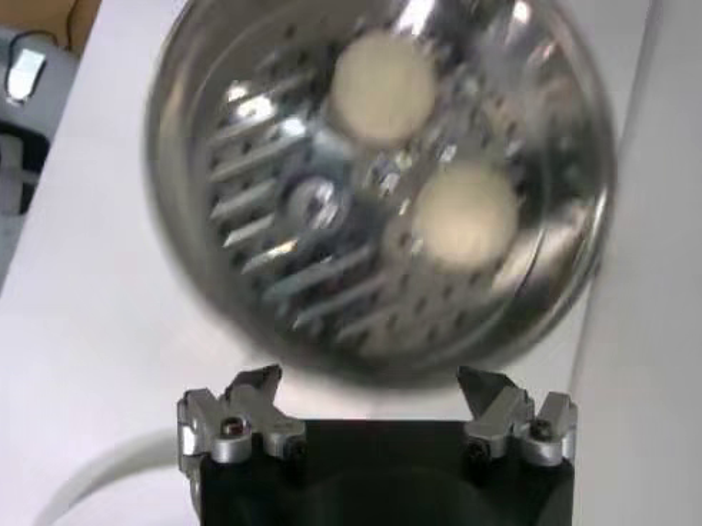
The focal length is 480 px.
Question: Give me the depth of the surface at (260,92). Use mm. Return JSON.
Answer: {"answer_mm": 351}

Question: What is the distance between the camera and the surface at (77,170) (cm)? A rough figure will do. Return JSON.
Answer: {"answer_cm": 47}

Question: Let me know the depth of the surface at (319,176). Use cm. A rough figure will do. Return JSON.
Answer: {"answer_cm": 36}

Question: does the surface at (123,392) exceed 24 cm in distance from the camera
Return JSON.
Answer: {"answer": true}

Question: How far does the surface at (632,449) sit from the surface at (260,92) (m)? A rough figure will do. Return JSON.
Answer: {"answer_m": 0.44}

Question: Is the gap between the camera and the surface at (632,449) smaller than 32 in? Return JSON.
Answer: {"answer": true}

